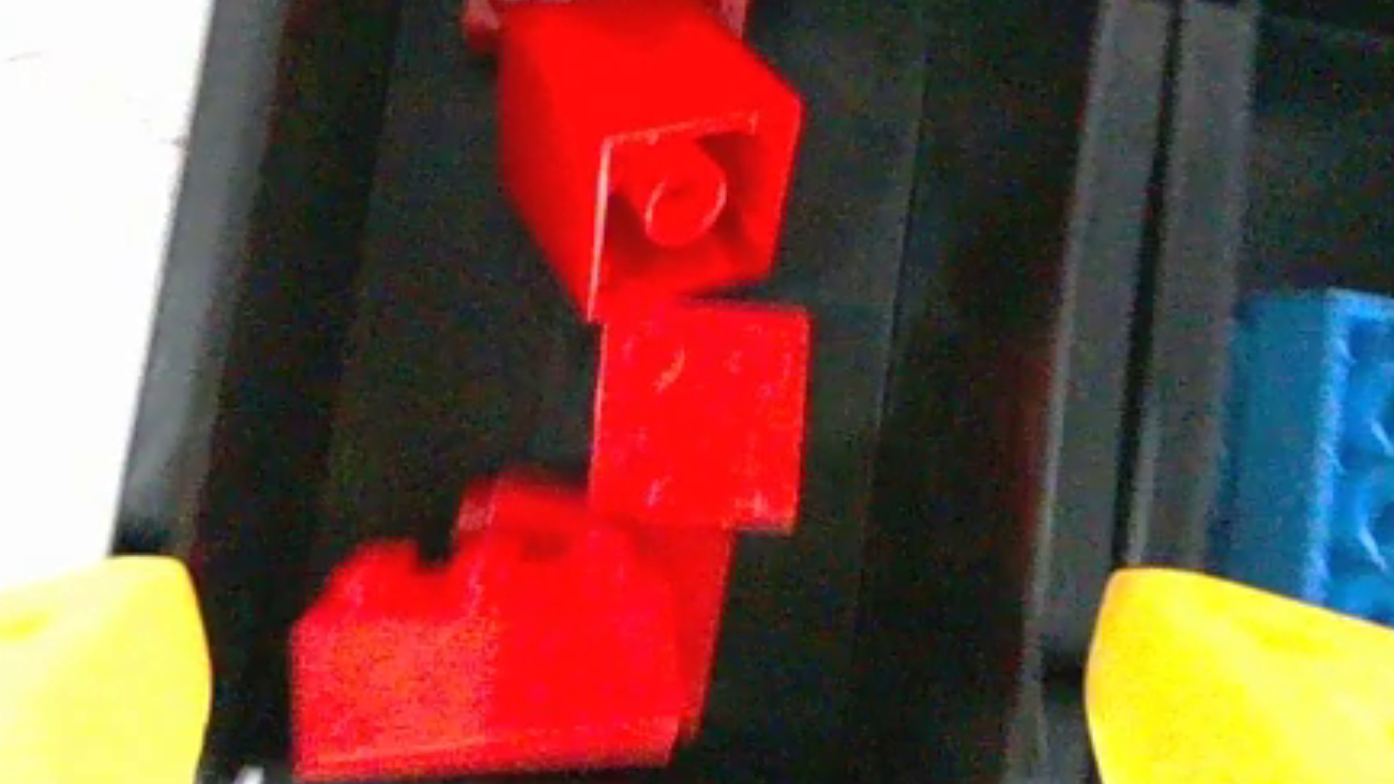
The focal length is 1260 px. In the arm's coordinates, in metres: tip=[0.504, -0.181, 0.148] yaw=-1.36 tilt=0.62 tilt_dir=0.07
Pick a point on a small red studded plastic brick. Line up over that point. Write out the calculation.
Small red studded plastic brick: at (534, 506)
Spot straight below the gripper: (588, 501)
Offset right in the image ≈ -0.008 m
Offset up in the image ≈ -0.001 m
Image right, in the arm's axes = (cos(yaw), sin(yaw)) = (cos(-1.36), sin(-1.36)) = (0.209, -0.978)
Image up, in the arm's axes = (-sin(yaw), cos(yaw)) = (0.978, 0.209)
Move = offset right × image right + offset up × image up = -0.008 × (0.209, -0.978) + (-0.001) × (0.978, 0.209) = (-0.003, 0.008) m
New position = tip + move = (0.504, -0.181) + (-0.003, 0.008) = (0.501, -0.173) m
Length of the move = √((-0.003)² + 0.008²) = 0.009 m
Lined up already (within 0.02 m)? 0.009 < 0.02, so yes
